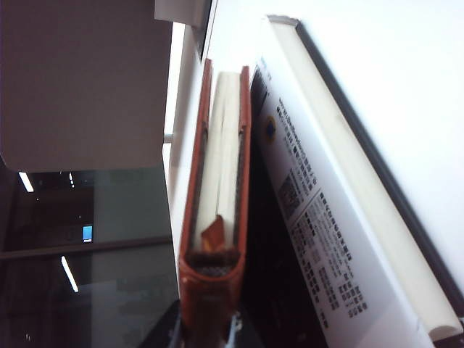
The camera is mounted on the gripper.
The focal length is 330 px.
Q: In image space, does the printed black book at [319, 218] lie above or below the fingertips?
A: above
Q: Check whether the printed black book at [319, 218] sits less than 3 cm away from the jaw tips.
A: no
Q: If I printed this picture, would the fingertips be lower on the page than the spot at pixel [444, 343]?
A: no
